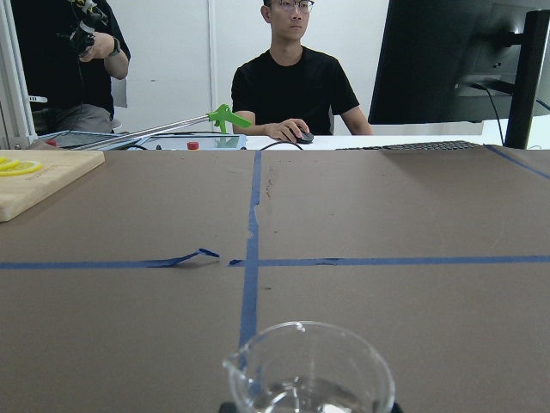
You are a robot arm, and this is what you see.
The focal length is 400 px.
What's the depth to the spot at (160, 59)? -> About 2.396m.
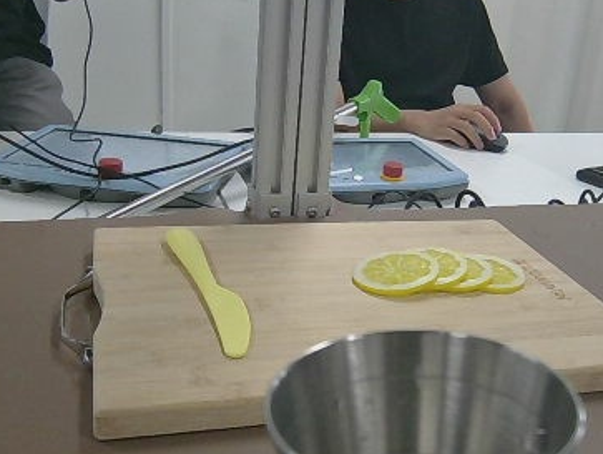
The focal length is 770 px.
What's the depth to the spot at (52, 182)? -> About 0.967m.
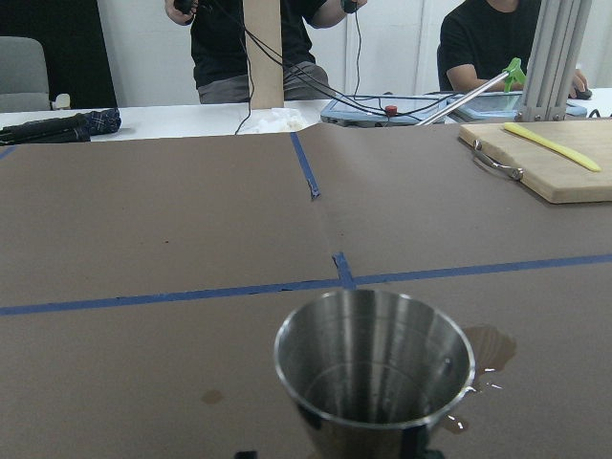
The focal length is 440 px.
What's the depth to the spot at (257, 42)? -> About 1.165m.
